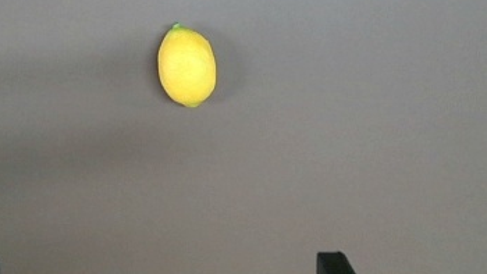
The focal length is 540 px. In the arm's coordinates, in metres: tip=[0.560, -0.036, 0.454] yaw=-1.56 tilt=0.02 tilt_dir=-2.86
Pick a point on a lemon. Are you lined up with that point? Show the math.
Lemon: pixel (187, 67)
Spot straight below the gripper: (179, 72)
Offset right in the image ~ 0.008 m
Offset up in the image ~ 0.006 m
Image right, in the arm's axes = (cos(yaw), sin(yaw)) = (cos(-1.56), sin(-1.56)) = (0.011, -1.000)
Image up, in the arm's axes = (-sin(yaw), cos(yaw)) = (1.000, 0.011)
Move = offset right * image right + offset up * image up = 0.008 * (0.011, -1.000) + 0.006 * (1.000, 0.011) = (0.006, -0.008) m
New position = tip + move = (0.560, -0.036) + (0.006, -0.008) = (0.566, -0.044) m
Distance to move = sqrt(0.006**2 + (-0.008)**2) = 0.010 m
Lined up (within 0.02 m)? 0.010 < 0.02, so yes
